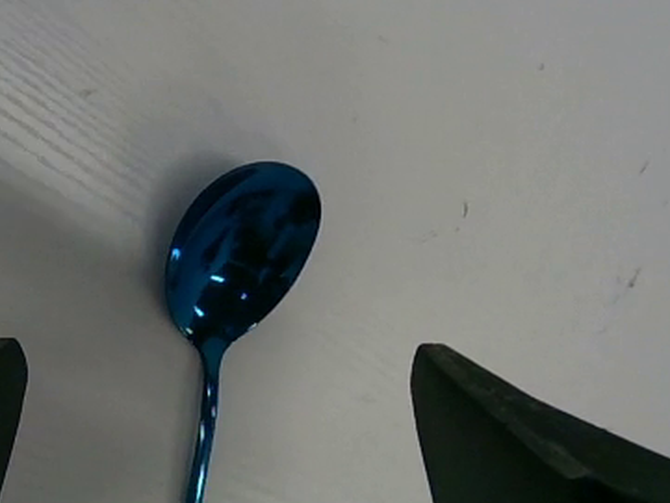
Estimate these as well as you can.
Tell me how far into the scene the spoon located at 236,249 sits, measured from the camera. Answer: 17 cm
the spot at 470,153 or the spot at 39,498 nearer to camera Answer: the spot at 39,498
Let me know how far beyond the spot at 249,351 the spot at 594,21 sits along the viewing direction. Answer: 6 cm
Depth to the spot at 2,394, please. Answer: 13 cm
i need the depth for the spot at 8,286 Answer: 16 cm
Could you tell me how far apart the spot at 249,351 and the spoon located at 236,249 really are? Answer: 4 cm
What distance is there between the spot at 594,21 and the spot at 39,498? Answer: 23 cm
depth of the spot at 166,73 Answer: 18 cm
